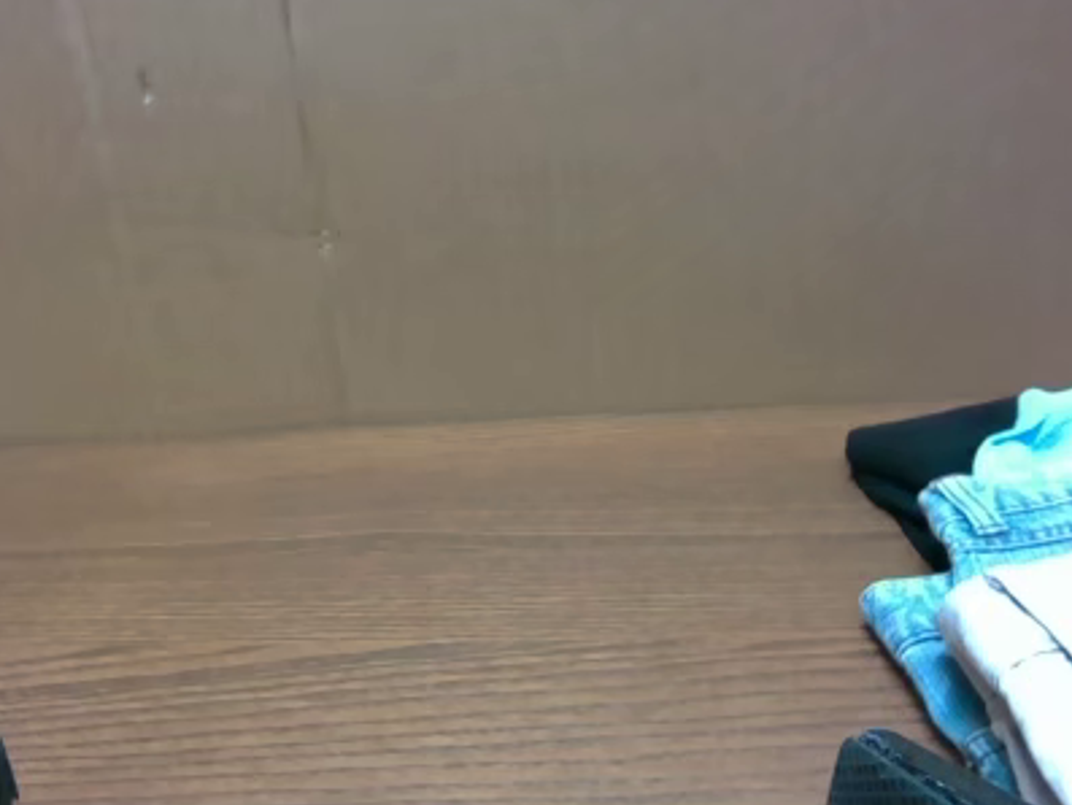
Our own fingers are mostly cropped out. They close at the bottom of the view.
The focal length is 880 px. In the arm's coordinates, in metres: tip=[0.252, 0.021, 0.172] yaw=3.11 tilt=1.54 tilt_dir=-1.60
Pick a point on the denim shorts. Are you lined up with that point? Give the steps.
Denim shorts: at (1065, 509)
Going straight down, the gripper lands: below the image
Gap right in the image: about 0.257 m
Gap up in the image: about 0.248 m
Image right, in the arm's axes = (cos(yaw), sin(yaw)) = (cos(3.11), sin(3.11)) = (-1.000, 0.032)
Image up, in the arm's axes = (-sin(yaw), cos(yaw)) = (-0.032, -1.000)
Move = gap right * image right + gap up * image up = 0.257 * (-1.000, 0.032) + 0.248 * (-0.032, -1.000) = (-0.265, -0.240) m
Target = tip + move = (0.252, 0.021) + (-0.265, -0.240) = (-0.013, -0.219) m
Distance to move = sqrt((-0.265)^2 + (-0.240)^2) = 0.358 m
Lined up (within 0.02 m)? 0.358 >= 0.02, so no
